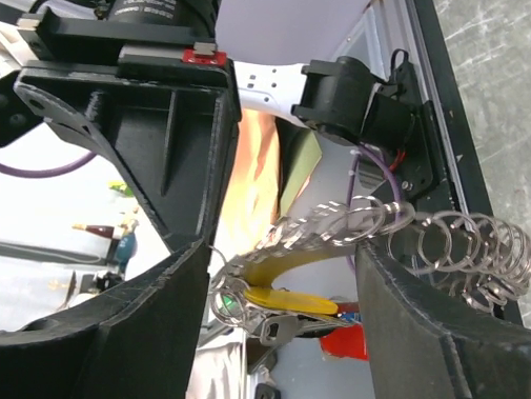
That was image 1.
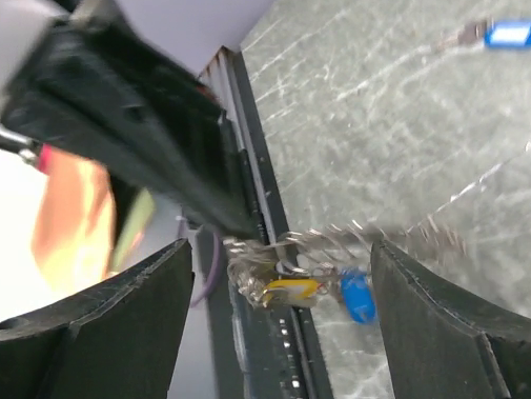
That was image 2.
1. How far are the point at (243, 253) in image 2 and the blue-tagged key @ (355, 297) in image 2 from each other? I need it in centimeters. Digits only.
15.7
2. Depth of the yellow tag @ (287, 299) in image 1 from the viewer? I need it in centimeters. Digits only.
17.8
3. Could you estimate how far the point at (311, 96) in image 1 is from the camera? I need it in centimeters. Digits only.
45.4
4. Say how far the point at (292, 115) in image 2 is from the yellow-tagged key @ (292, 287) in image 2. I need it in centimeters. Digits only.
33.3
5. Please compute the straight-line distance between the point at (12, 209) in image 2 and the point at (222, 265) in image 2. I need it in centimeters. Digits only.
208.3
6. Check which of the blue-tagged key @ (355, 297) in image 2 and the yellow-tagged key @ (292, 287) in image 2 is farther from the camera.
blue-tagged key
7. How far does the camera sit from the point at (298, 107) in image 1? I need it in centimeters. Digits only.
45.4
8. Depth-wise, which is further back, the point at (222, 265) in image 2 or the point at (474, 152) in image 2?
point at (222, 265) in image 2
